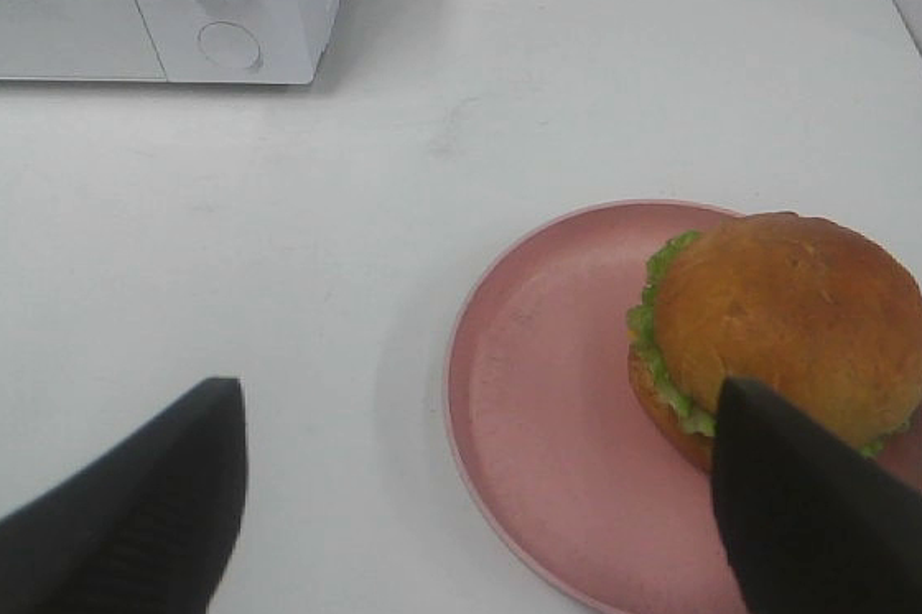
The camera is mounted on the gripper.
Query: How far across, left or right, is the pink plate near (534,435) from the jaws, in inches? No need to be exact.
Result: right 1
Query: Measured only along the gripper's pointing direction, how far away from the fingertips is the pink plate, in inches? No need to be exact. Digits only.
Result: 8
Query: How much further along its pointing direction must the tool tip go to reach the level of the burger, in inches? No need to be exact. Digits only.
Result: 6
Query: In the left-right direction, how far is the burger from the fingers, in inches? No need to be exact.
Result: right 4
